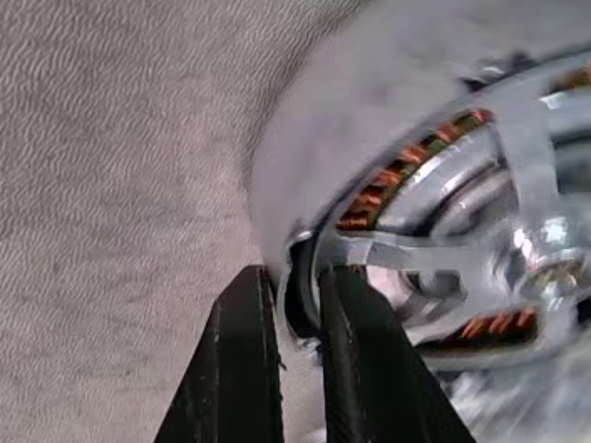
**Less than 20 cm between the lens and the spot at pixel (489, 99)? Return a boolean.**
True

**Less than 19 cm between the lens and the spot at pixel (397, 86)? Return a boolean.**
True

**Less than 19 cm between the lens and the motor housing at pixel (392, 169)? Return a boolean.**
True

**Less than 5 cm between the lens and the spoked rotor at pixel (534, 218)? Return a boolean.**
False

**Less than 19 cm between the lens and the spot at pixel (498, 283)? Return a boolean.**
True

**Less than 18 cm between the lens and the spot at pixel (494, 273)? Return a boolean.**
True

